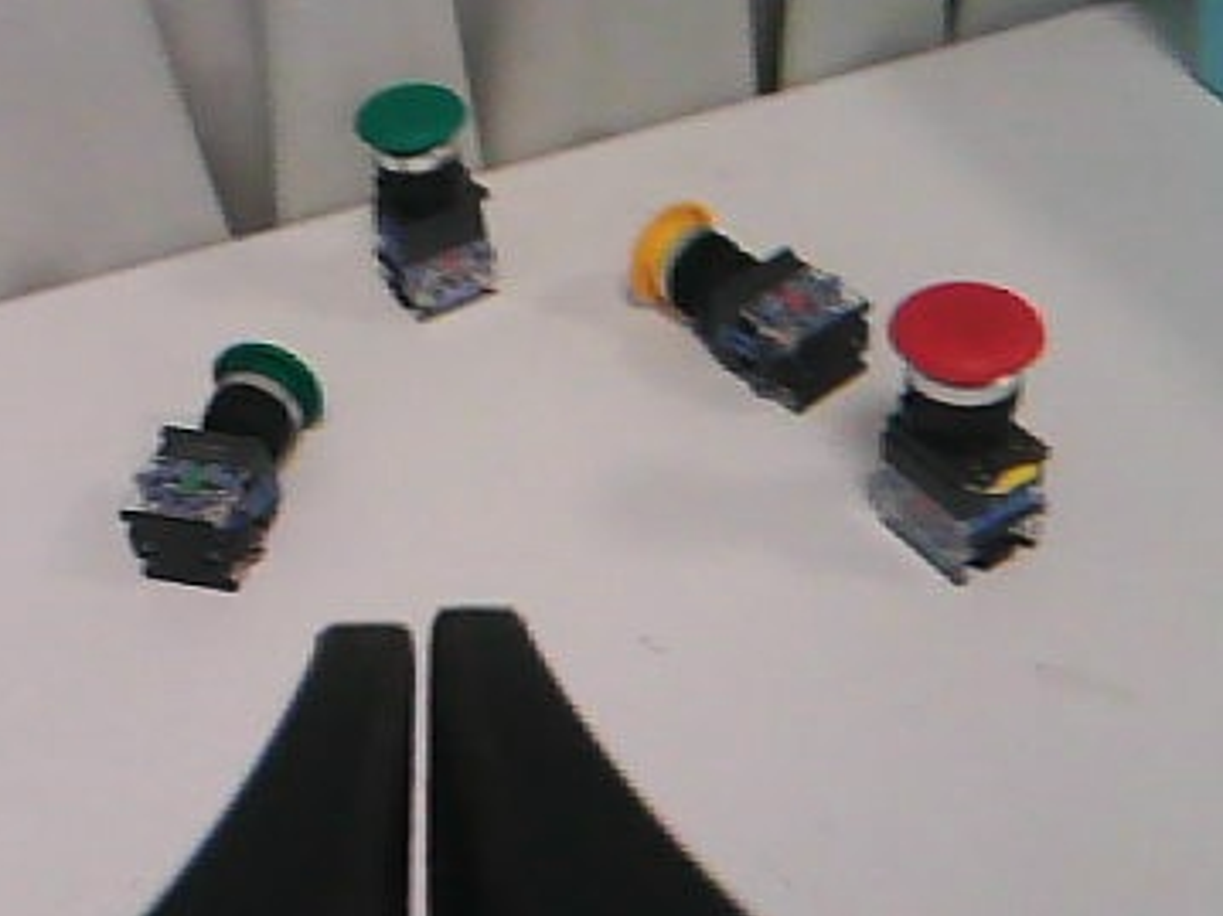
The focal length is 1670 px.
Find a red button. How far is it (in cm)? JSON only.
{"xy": [965, 335], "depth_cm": 42.1}
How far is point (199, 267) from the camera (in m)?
0.631
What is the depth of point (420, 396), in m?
0.551
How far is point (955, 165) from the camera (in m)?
0.612
